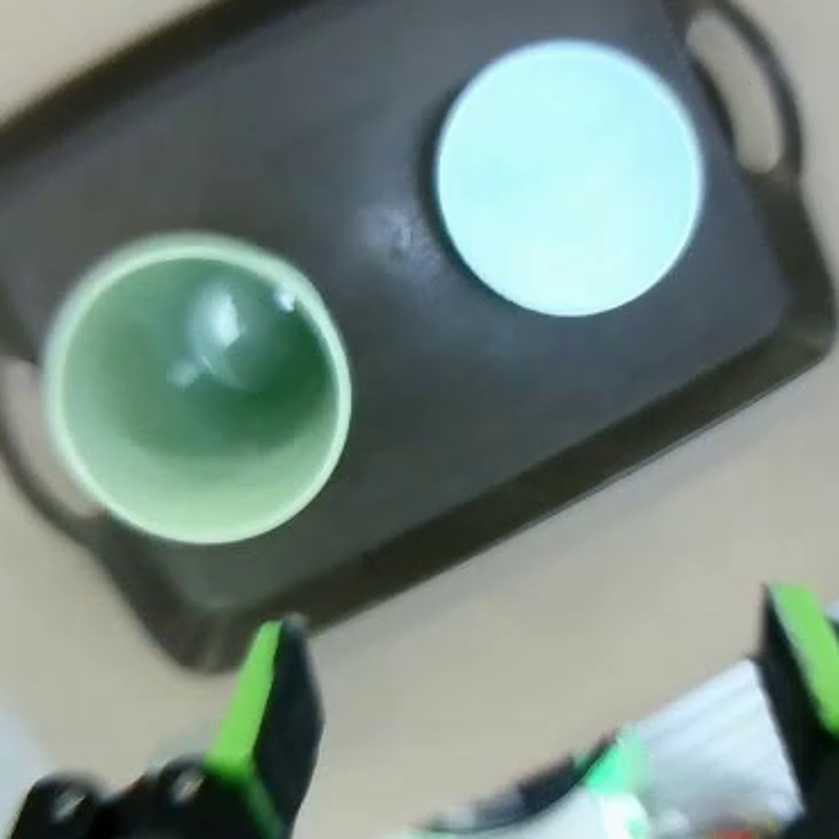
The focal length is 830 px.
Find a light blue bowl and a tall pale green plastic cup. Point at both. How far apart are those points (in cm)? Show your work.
Light blue bowl: at (571, 169), depth: about 34.1 cm
Tall pale green plastic cup: at (194, 365), depth: about 36.3 cm
Difference across the image: about 18.7 cm
Depth difference = 36.3 - 34.1 = 2.2 cm
Total distance = sqrt(difference across the image^2 + depth difference^2) = sqrt(18.7^2 + 2.2^2) = 18.8 cm
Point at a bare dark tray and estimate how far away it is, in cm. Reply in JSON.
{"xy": [272, 119], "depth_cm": 36.9}
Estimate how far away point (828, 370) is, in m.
0.437
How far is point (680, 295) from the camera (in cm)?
41.2
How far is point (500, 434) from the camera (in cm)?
40.8
